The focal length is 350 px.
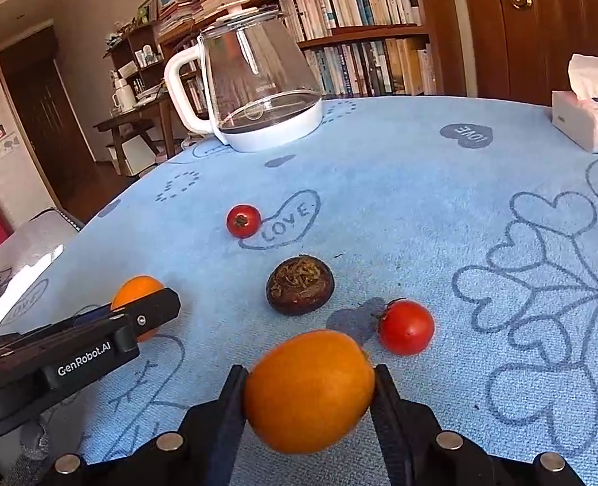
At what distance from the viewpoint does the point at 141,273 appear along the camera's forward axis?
295 mm

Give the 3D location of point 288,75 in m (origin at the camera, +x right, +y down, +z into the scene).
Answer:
(-0.014, -0.223, 0.432)

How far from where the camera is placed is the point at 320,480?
4.93 inches

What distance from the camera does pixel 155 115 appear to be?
195.5 cm

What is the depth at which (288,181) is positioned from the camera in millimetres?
353

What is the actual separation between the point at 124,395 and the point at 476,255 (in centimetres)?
24.3

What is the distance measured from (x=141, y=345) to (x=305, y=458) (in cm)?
14.4

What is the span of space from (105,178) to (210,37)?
3861mm

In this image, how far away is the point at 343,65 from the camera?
1281 millimetres

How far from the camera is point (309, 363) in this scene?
10.7 cm

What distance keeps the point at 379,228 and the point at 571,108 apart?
29.2 cm

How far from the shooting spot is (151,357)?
8.26 inches

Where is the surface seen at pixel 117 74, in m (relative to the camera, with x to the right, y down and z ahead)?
(-1.515, -1.466, 2.466)

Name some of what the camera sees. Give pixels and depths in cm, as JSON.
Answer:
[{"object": "red fruit", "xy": [243, 220], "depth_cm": 28.4}, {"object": "small tomato", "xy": [406, 326], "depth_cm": 15.9}, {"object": "dark brown round fruit", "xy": [300, 284], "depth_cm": 20.4}]

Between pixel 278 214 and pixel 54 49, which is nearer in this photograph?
pixel 278 214

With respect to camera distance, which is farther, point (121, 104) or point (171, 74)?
point (121, 104)

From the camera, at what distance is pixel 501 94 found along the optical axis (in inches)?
42.23

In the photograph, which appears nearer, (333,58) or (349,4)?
(349,4)
